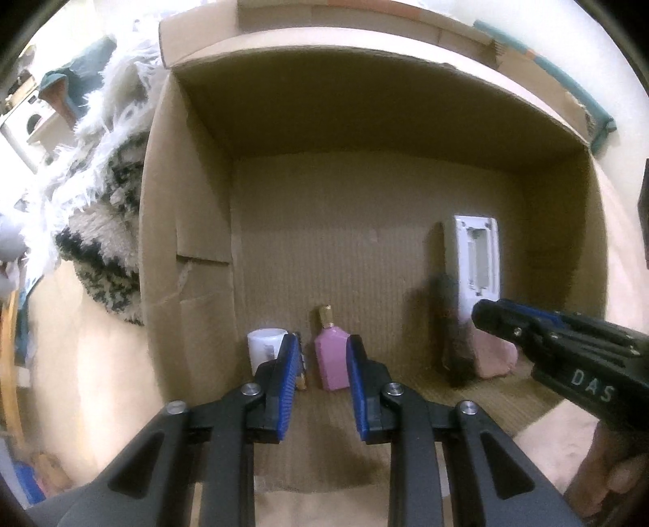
| depth reading for the spot at pixel (343, 221) | 0.175 m |
| lens-to-spot at pixel (428, 299) distance | 0.180 m |
| the spot at pixel (347, 186) depth from viewpoint | 0.174 m |
